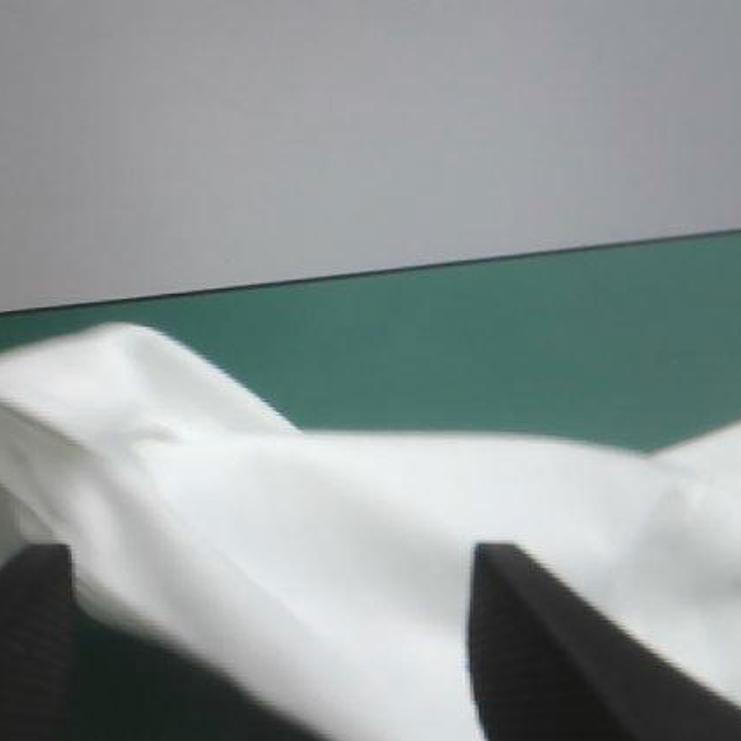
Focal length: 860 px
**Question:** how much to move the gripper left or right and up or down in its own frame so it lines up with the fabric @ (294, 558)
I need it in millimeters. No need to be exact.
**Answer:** right 7 mm / down 73 mm

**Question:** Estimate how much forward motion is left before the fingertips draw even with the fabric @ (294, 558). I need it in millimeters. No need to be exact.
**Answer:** ~126 mm

